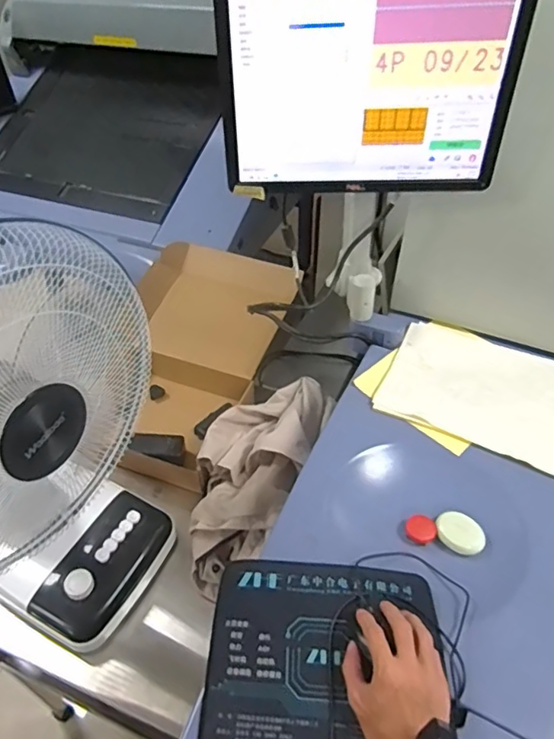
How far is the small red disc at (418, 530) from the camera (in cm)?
73.8
